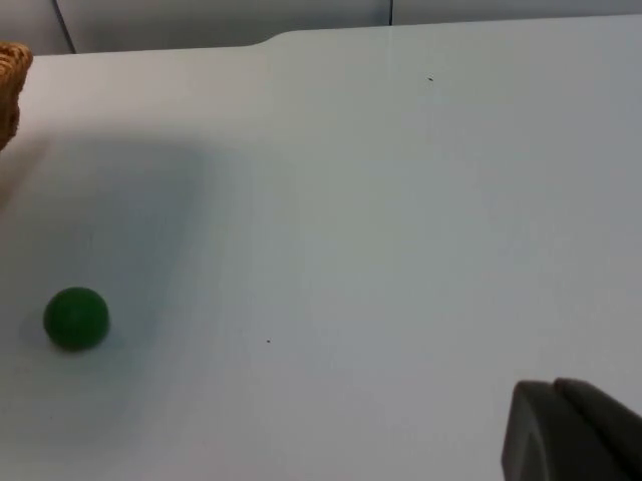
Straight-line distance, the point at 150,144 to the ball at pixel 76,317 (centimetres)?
23.2 cm
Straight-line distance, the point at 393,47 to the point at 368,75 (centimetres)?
6.2 cm
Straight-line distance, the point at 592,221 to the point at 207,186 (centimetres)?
34.2 cm
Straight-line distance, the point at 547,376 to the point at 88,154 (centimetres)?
46.1 cm
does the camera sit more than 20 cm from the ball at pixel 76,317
yes
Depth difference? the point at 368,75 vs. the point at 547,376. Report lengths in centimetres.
24.4 cm
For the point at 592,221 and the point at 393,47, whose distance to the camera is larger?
the point at 393,47
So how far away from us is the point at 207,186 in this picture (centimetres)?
57.0 cm
